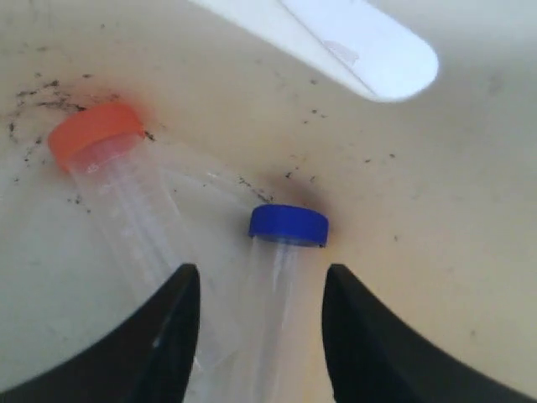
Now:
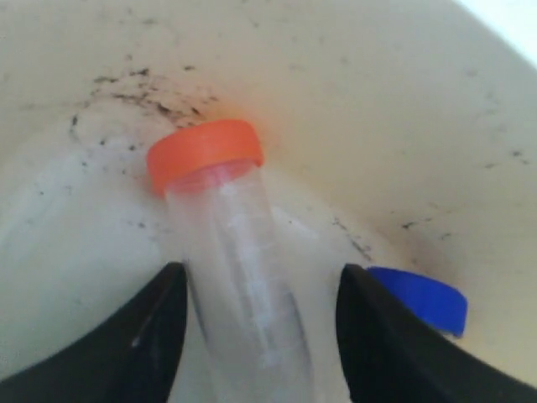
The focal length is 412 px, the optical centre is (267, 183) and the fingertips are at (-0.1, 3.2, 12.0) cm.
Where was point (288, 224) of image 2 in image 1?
[202, 188]
